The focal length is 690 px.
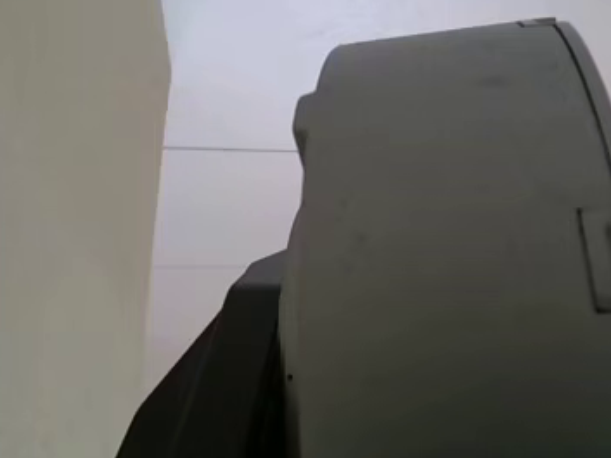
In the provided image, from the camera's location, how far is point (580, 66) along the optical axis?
0.078 meters

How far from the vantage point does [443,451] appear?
6.1cm

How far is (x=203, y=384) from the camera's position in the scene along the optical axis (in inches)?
2.77

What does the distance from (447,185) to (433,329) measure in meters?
0.016

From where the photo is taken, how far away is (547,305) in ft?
0.205

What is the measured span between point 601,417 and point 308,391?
0.027m

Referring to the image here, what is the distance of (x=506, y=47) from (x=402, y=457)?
0.052 metres

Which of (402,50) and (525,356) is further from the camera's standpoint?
(402,50)

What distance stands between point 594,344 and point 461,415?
1.4cm

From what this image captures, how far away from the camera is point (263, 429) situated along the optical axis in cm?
6.8

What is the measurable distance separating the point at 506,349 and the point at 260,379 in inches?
0.97

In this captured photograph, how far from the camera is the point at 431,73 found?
0.275 feet

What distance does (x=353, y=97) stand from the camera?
3.29 inches

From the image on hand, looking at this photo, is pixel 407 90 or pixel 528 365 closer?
pixel 528 365

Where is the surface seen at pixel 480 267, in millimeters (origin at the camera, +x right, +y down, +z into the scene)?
(17, 4, 66)

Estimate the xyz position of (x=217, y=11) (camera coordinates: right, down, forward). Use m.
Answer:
(-0.097, -0.245, 0.771)

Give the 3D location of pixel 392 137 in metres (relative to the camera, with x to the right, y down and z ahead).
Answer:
(0.010, -0.010, 0.077)

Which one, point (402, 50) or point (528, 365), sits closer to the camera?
point (528, 365)

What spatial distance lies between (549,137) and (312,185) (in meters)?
0.026

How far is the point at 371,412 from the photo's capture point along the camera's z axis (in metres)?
0.063

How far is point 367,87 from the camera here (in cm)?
8.4
